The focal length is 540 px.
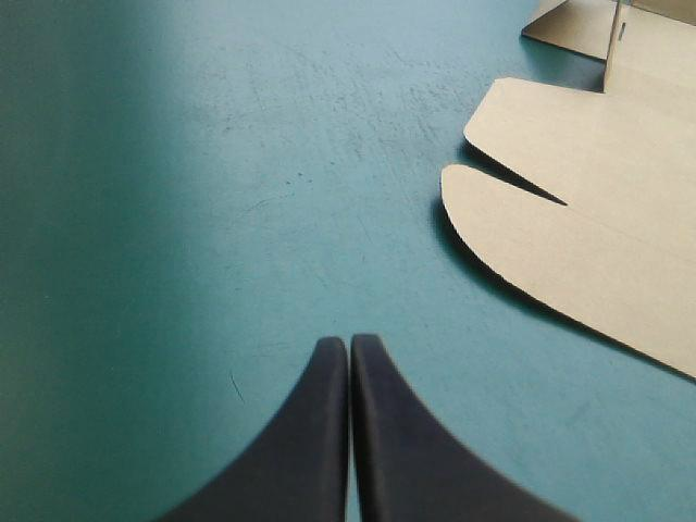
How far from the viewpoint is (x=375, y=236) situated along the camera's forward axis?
37.3 cm

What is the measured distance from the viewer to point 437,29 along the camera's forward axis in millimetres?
596

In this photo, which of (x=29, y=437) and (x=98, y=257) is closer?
(x=29, y=437)

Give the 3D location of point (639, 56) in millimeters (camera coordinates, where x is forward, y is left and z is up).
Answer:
(579, -315, 190)

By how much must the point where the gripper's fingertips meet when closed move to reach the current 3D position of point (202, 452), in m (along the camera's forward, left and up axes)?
(0.143, 0.070, -0.075)

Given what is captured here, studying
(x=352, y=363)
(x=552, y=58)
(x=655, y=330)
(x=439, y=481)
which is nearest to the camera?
(x=439, y=481)

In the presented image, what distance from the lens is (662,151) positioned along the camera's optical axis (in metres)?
0.467

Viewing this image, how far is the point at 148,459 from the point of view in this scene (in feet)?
0.850

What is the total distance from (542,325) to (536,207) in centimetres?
10.9

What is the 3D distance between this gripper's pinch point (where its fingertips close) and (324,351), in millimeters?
16

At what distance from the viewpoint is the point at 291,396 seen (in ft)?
0.296

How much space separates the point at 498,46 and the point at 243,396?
1.536 ft

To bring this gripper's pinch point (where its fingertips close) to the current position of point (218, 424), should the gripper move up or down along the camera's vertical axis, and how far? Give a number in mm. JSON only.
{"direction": "down", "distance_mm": 65}

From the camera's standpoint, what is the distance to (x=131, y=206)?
1.216 ft

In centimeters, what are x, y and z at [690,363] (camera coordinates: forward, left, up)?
(32.1, -20.4, -7.7)

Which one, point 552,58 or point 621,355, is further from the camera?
point 552,58

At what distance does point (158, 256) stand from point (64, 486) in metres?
0.140

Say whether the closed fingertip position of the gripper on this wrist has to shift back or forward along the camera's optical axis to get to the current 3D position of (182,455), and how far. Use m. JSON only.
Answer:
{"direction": "forward", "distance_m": 0.141}

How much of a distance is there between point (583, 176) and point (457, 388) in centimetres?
23.1

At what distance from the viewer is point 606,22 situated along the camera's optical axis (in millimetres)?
627

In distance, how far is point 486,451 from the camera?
27.6 centimetres

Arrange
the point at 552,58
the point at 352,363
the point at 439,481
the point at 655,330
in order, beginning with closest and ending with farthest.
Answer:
the point at 439,481, the point at 352,363, the point at 655,330, the point at 552,58

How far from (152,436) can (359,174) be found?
0.771 feet

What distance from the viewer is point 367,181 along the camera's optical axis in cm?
41.3

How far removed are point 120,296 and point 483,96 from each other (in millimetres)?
368

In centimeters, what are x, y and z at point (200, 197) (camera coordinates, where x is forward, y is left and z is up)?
(38.3, 10.2, 2.6)

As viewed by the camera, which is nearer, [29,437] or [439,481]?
[439,481]
